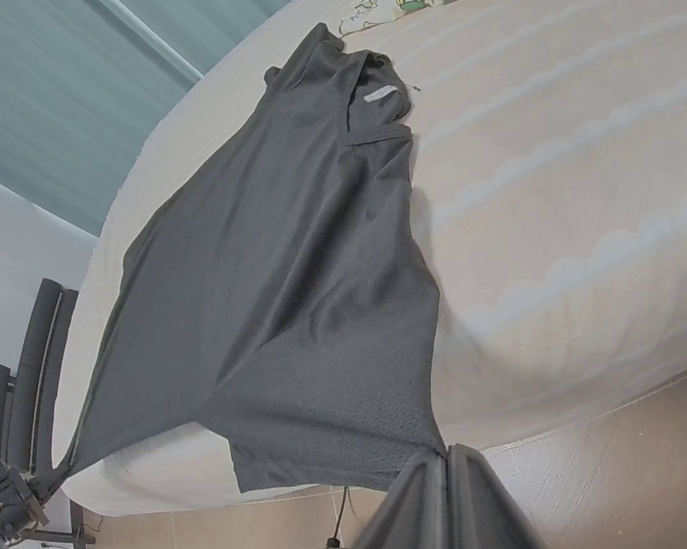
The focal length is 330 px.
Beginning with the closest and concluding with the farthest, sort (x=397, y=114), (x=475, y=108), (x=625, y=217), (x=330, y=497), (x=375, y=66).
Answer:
(x=625, y=217)
(x=475, y=108)
(x=397, y=114)
(x=375, y=66)
(x=330, y=497)

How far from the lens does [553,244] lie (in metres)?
0.150

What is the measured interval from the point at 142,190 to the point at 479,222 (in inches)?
40.01

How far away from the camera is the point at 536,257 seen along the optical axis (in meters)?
0.154

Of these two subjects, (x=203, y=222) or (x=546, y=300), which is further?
(x=203, y=222)

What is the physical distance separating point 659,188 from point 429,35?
0.315 meters

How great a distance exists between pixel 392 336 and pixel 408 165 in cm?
13.7

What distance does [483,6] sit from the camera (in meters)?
0.290

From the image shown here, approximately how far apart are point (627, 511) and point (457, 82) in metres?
0.611

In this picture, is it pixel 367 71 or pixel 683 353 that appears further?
pixel 367 71

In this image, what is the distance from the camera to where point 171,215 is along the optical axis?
1.780 feet

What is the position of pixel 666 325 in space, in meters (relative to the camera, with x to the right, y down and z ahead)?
(0.174, 0.029, 0.122)

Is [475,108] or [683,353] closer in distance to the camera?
[683,353]

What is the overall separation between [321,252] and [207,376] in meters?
0.149

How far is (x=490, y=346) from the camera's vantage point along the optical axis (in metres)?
0.161

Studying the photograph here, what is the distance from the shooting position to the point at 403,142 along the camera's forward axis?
24.9 centimetres

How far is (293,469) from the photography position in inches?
8.22

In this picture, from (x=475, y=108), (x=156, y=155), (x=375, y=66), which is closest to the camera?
(x=475, y=108)

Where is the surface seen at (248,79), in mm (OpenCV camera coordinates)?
(-234, -435, 703)

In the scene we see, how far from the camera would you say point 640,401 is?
1.130ft

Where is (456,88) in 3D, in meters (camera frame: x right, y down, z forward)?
(0.090, -0.164, 0.252)

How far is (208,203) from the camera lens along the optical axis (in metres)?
0.460

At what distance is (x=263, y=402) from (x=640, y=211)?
0.836ft
